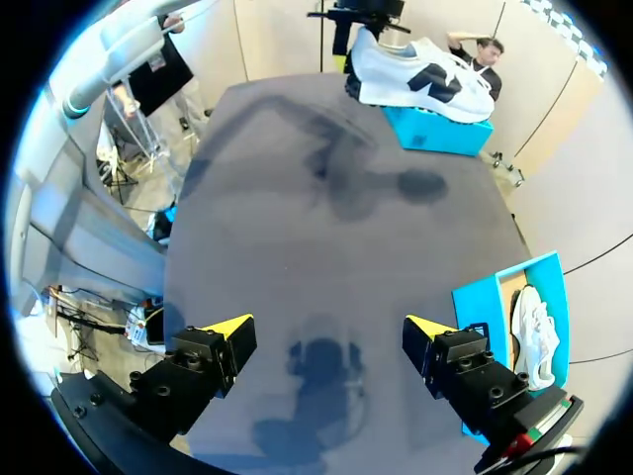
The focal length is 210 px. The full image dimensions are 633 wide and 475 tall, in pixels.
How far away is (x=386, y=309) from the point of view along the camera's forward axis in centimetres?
37.3

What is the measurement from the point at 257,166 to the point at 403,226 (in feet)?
1.273

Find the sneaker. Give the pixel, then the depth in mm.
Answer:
(420, 79), 210 mm

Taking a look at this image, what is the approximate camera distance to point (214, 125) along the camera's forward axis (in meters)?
0.576

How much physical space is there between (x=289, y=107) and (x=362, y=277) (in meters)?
0.613

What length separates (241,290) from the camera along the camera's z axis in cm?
37.8

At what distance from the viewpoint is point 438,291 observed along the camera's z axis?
15.23 inches

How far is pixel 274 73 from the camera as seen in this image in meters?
1.364

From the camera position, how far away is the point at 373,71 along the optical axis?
214 mm

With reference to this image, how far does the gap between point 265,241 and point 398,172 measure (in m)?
0.366

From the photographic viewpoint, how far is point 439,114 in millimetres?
259

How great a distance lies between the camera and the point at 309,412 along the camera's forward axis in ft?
0.960

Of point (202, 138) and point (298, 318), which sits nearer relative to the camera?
point (298, 318)

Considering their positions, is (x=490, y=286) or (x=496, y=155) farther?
(x=496, y=155)

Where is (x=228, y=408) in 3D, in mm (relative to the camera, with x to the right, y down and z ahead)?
(-202, 329, 281)

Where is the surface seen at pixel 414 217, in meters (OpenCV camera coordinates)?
(0.195, -0.060, 0.450)

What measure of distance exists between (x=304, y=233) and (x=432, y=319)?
0.319m

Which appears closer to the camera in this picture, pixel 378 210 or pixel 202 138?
pixel 378 210
